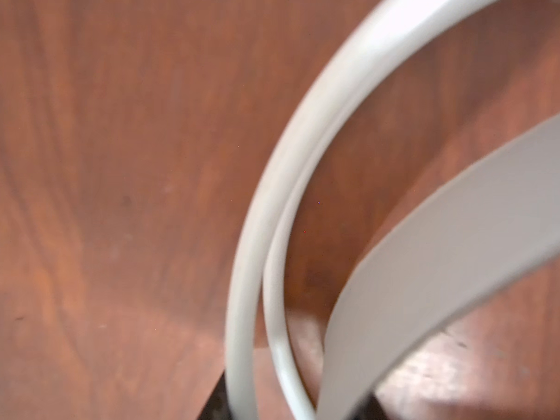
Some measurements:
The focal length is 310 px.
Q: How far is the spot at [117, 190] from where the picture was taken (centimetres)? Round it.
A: 10 cm
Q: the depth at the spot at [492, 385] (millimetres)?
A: 102 mm
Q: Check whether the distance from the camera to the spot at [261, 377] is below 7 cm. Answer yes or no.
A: No
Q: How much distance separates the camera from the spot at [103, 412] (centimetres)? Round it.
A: 13 cm
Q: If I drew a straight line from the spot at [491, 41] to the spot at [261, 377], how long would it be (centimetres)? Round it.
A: 12 cm
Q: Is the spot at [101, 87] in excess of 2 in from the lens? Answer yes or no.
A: Yes
